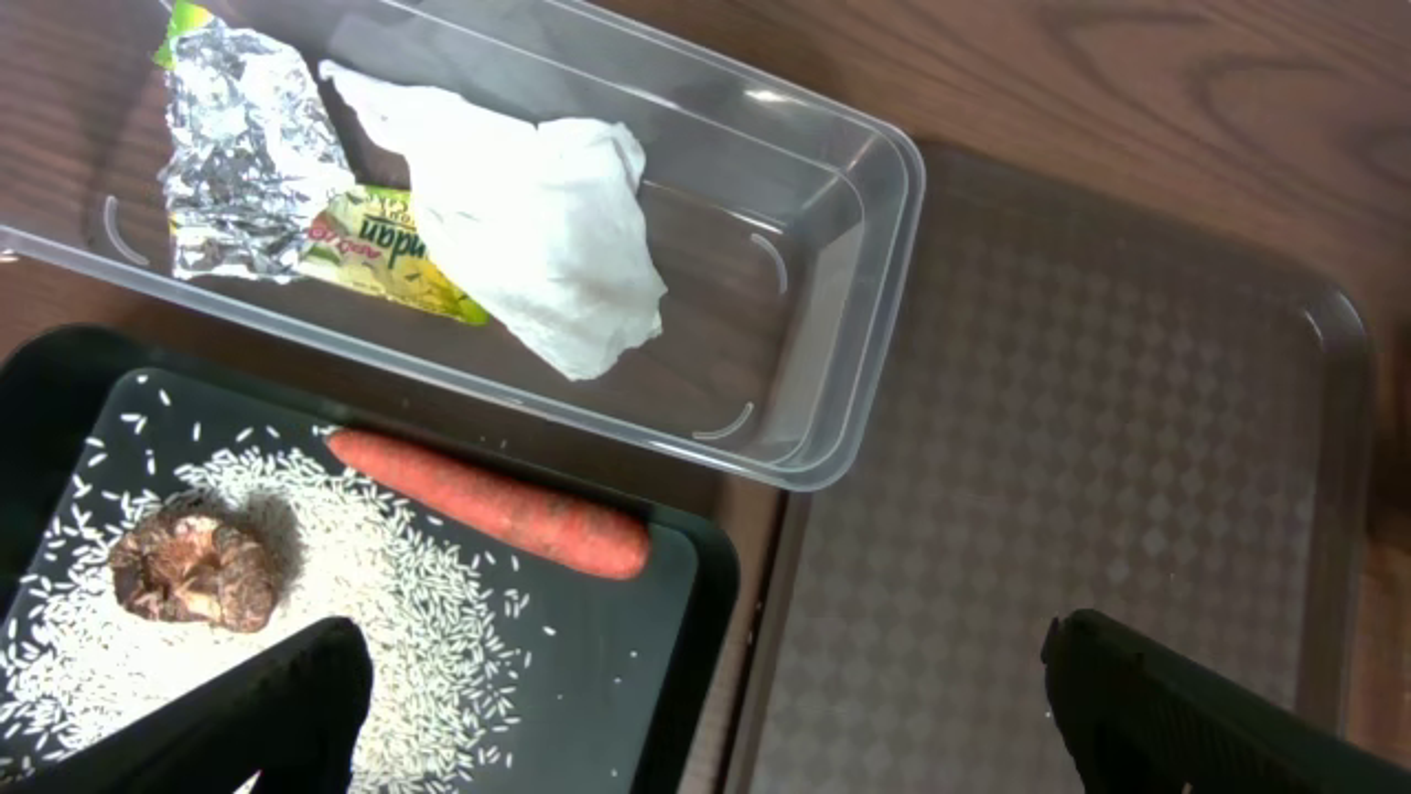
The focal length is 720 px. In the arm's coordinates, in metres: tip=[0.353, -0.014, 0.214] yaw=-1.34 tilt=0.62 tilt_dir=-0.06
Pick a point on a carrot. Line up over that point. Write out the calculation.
Carrot: at (569, 530)
Where the gripper would land: (609, 545)
Gap right in the image: about -0.016 m
Gap up in the image: about 0.006 m
Image right, in the arm's axes = (cos(yaw), sin(yaw)) = (cos(-1.34), sin(-1.34)) = (0.229, -0.973)
Image up, in the arm's axes = (-sin(yaw), cos(yaw)) = (0.973, 0.229)
Move = gap right * image right + gap up * image up = -0.016 * (0.229, -0.973) + 0.006 * (0.973, 0.229) = (0.002, 0.017) m
Target = tip + move = (0.353, -0.014) + (0.002, 0.017) = (0.355, 0.003) m
Distance to move = sqrt(0.002^2 + 0.017^2) = 0.017 m
Already lined up (within 0.02 m)? 0.017 < 0.02, so yes
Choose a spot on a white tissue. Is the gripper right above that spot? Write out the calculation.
White tissue: at (532, 228)
Where the gripper would land: (609, 545)
Gap right in the image: about -0.036 m
Gap up in the image: about 0.127 m
Image right, in the arm's axes = (cos(yaw), sin(yaw)) = (cos(-1.34), sin(-1.34)) = (0.229, -0.973)
Image up, in the arm's axes = (-sin(yaw), cos(yaw)) = (0.973, 0.229)
Move = gap right * image right + gap up * image up = -0.036 * (0.229, -0.973) + 0.127 * (0.973, 0.229) = (0.115, 0.064) m
Target = tip + move = (0.353, -0.014) + (0.115, 0.064) = (0.468, 0.050) m
Distance to move = sqrt(0.115^2 + 0.064^2) = 0.132 m
Lined up (within 0.02 m)? 0.132 >= 0.02, so no
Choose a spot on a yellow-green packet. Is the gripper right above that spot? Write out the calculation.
Yellow-green packet: at (364, 254)
Where the gripper would land: (609, 545)
Gap right in the image: about -0.102 m
Gap up in the image: about 0.115 m
Image right, in the arm's axes = (cos(yaw), sin(yaw)) = (cos(-1.34), sin(-1.34)) = (0.229, -0.973)
Image up, in the arm's axes = (-sin(yaw), cos(yaw)) = (0.973, 0.229)
Move = gap right * image right + gap up * image up = -0.102 * (0.229, -0.973) + 0.115 * (0.973, 0.229) = (0.089, 0.126) m
Target = tip + move = (0.353, -0.014) + (0.089, 0.126) = (0.442, 0.112) m
Distance to move = sqrt(0.089^2 + 0.126^2) = 0.154 m
Lined up (within 0.02 m)? 0.154 >= 0.02, so no
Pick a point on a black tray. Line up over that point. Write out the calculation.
Black tray: at (589, 748)
Where the gripper would land: (609, 545)
Gap right in the image: about -0.005 m
Gap up in the image: about -0.087 m
Image right, in the arm's axes = (cos(yaw), sin(yaw)) = (cos(-1.34), sin(-1.34)) = (0.229, -0.973)
Image up, in the arm's axes = (-sin(yaw), cos(yaw)) = (0.973, 0.229)
Move = gap right * image right + gap up * image up = -0.005 * (0.229, -0.973) + (-0.087) * (0.973, 0.229) = (-0.086, -0.015) m
Target = tip + move = (0.353, -0.014) + (-0.086, -0.015) = (0.267, -0.029) m
Distance to move = sqrt((-0.086)^2 + (-0.015)^2) = 0.087 m
Already lined up (within 0.02 m)? 0.087 >= 0.02, so no
